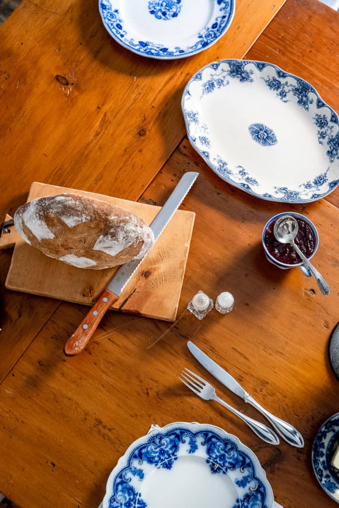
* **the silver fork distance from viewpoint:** 1.044 meters
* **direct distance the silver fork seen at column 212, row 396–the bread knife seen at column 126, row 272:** 0.222 meters
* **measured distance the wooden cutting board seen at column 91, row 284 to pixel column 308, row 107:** 0.456 meters
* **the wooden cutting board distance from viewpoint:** 1.070 meters
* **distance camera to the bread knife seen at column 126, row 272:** 1.062 meters
